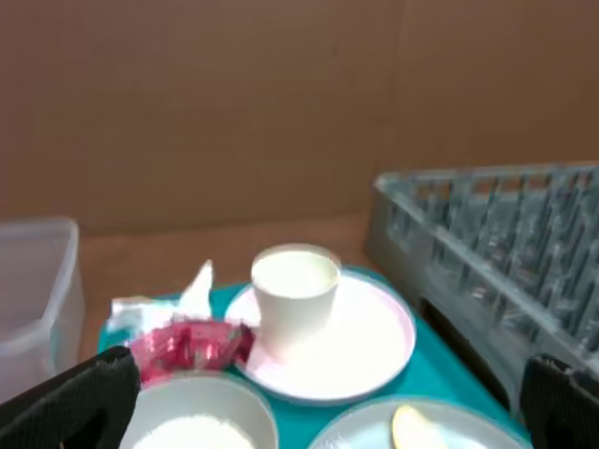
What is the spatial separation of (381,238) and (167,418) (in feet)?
1.088

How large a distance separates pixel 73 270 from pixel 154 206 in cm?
27.9

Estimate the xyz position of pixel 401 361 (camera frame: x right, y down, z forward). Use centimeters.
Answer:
(9.5, 12.8, 37.2)

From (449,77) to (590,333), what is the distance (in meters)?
0.436

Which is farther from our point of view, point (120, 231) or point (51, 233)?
point (120, 231)

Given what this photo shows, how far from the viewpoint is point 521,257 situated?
536 mm

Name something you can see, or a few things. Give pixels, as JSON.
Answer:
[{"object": "cup", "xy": [295, 289]}]

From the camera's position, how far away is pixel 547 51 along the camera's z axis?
667 mm

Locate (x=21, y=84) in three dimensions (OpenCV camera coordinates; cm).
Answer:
(-34.2, -17.4, 52.5)

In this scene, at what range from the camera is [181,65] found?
551 millimetres

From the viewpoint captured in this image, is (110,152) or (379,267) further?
(110,152)

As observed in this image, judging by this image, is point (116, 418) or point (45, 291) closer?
point (116, 418)

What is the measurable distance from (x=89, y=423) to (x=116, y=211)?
0.580 m

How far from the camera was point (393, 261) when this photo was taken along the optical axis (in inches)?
19.62

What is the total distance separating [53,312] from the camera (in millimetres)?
294

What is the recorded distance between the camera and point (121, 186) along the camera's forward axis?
0.600m

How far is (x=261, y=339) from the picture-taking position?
0.376 meters

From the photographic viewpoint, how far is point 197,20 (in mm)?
533
